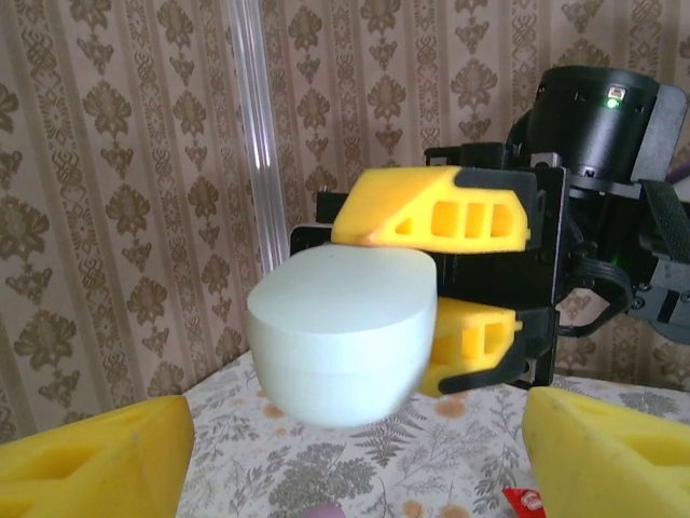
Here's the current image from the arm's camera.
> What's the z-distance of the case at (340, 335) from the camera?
0.077 meters or so.
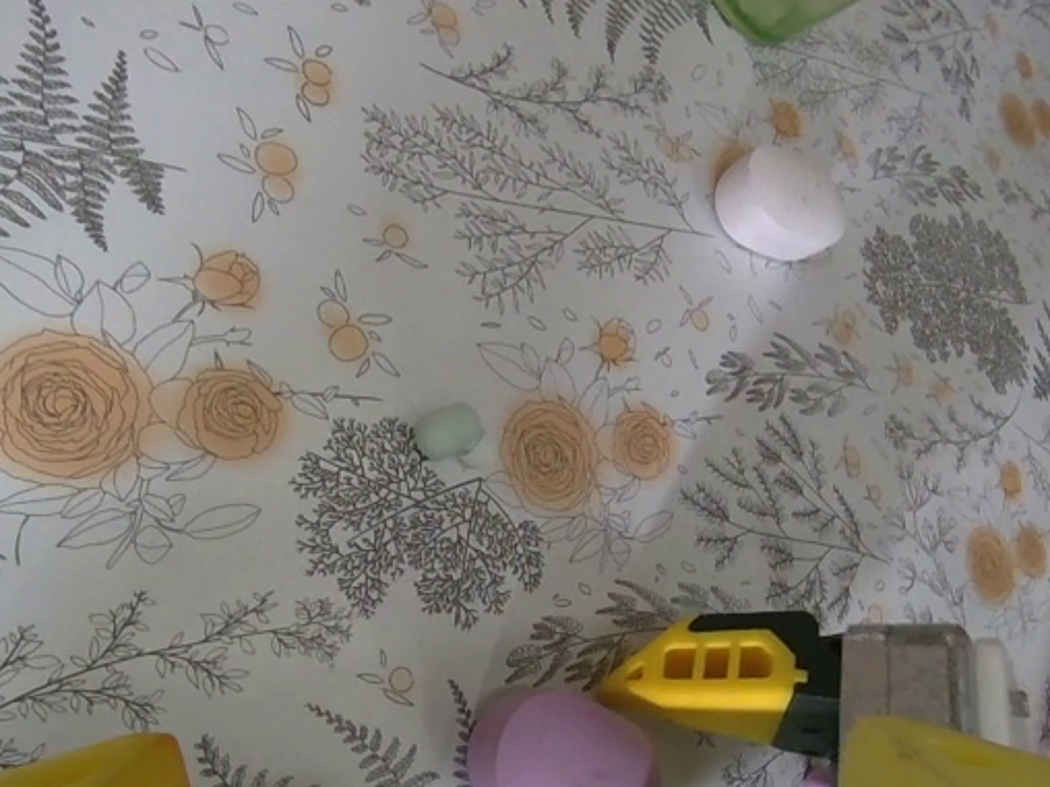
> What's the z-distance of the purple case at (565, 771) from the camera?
0.225 meters or so.
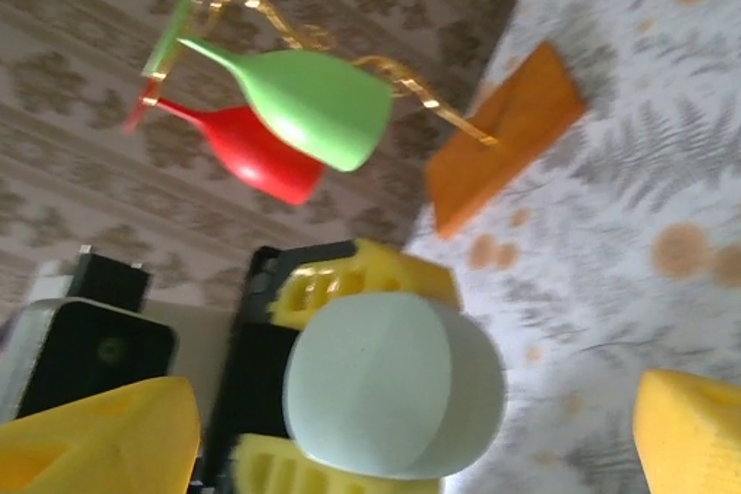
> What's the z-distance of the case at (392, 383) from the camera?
0.126 meters or so.
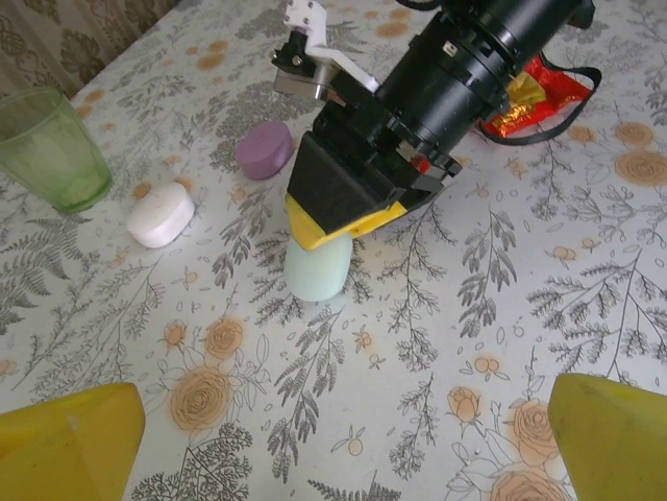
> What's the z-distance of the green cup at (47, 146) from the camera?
0.334 meters or so.
